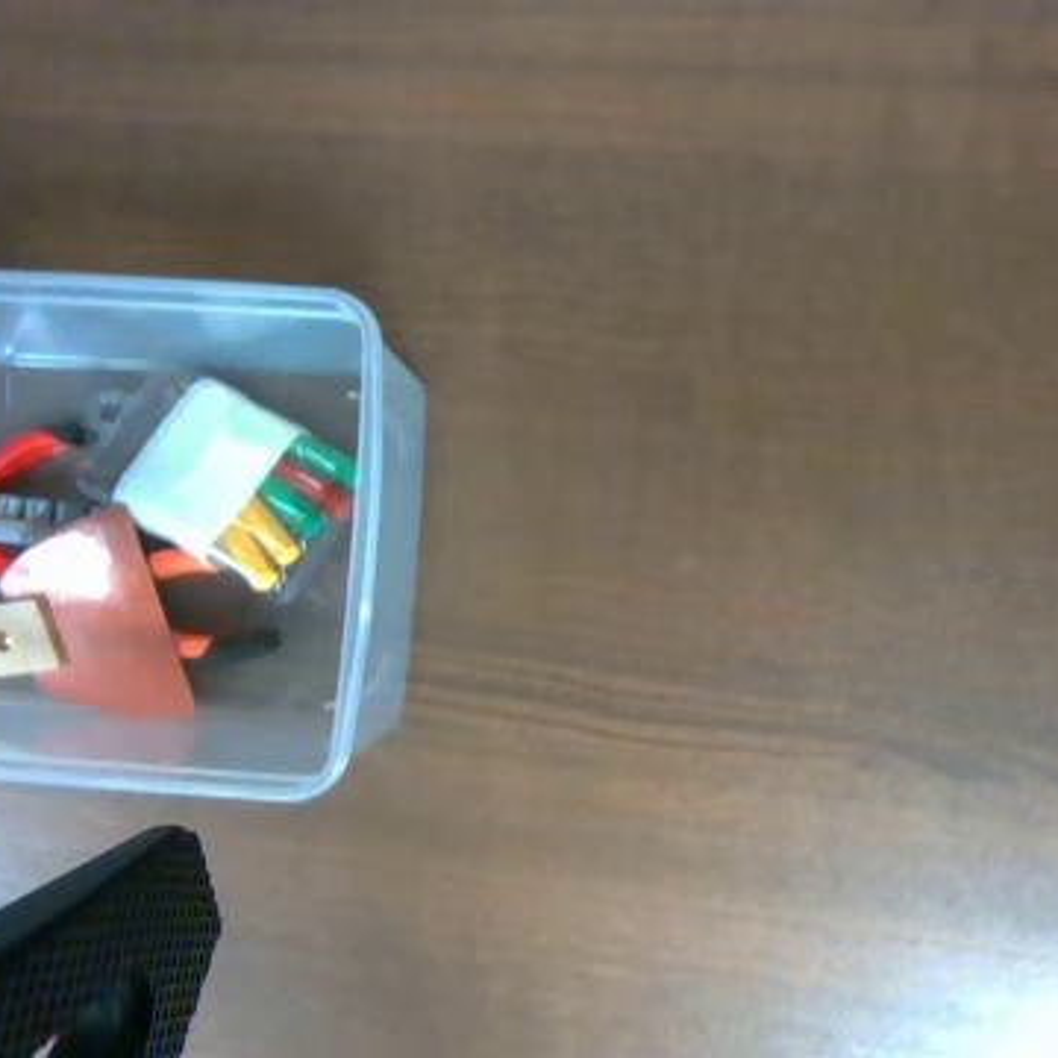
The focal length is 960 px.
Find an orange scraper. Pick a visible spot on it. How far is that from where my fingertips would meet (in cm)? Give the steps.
Where the fingertips would meet: at (653, 876), depth ≈ 9.5 cm
Orange scraper: at (80, 568), depth ≈ 41.1 cm
Ahead = object depth − fingertip depth = 41.1 − 9.5 = 31.6 cm
Right of the fingertips ≈ -24.9 cm
Down from the fingertips ≈ -1.6 cm
Total distance = √(ahead² + right² + down²) = √(31.6² + (-24.9)² + (-1.6)²) = 40.3 cm
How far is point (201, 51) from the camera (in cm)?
46.7
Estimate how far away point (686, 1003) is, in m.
0.420
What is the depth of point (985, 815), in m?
0.417
